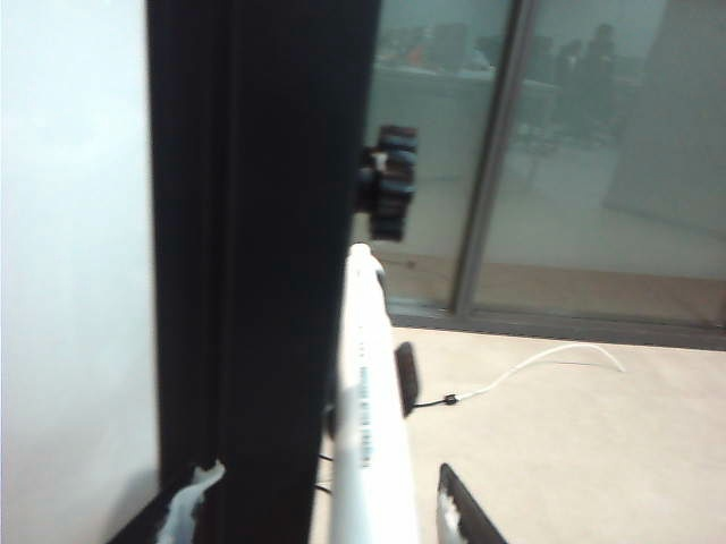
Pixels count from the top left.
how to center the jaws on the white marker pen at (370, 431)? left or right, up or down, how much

Right 0.9 cm; up 0.5 cm.

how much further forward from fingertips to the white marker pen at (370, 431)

0.5 cm.

